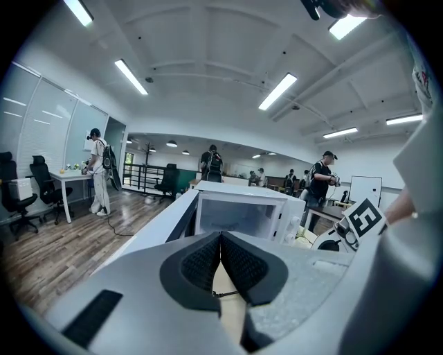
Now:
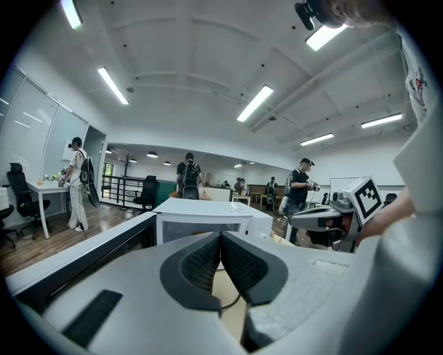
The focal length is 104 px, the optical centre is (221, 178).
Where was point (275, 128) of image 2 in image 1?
[298, 118]
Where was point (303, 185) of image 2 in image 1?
[327, 178]
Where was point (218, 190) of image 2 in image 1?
[236, 179]
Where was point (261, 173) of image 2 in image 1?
[280, 165]
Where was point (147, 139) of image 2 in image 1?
[168, 128]
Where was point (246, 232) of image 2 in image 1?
[280, 215]
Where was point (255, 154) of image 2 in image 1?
[276, 145]
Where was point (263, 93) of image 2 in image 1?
[286, 81]
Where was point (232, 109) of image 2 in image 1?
[254, 97]
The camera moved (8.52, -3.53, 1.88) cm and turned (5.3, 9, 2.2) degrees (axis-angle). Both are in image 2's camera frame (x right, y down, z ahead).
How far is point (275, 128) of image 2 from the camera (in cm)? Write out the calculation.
Same point in image 1: (298, 118)
Lens distortion: too large to triangulate
Depth by eye ~ 368.2 cm
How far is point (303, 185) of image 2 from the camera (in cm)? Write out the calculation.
Same point in image 1: (327, 178)
Lens distortion: too large to triangulate
Depth by eye ~ 173.4 cm
